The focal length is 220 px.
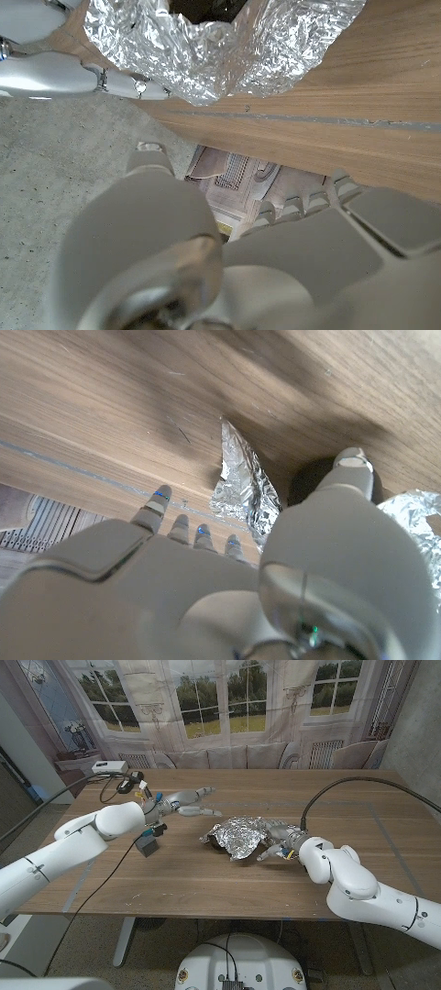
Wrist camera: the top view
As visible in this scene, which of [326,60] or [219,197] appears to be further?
[219,197]

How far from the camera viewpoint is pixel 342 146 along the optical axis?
399 millimetres

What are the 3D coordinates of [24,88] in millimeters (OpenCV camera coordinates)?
(-188, -68, 240)

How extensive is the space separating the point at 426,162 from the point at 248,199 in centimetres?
51.3

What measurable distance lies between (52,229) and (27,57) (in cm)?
76.4

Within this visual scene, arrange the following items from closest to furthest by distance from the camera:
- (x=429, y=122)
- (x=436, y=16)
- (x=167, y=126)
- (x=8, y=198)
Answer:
(x=436, y=16), (x=429, y=122), (x=8, y=198), (x=167, y=126)

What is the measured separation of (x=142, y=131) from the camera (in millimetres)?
963

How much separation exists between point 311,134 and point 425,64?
0.752 feet

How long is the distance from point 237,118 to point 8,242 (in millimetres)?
806

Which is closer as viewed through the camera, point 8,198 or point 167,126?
point 8,198

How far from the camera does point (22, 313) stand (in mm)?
805

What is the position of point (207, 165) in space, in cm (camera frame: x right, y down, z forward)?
(-4.8, 0.3, 95.1)

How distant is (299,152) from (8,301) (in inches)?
39.77

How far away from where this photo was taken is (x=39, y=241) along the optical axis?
0.806 m

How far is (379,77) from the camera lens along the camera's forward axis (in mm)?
227

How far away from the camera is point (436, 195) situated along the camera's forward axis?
37.1 cm

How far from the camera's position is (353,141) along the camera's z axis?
1.182 ft

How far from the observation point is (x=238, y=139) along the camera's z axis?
0.669 m

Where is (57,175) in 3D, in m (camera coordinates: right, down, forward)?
(-0.544, 0.033, 0.814)

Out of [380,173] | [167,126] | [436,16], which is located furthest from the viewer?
[167,126]

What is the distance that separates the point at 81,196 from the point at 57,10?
77.0 centimetres

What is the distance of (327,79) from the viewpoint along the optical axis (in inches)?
10.63

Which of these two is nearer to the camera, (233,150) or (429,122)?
(429,122)
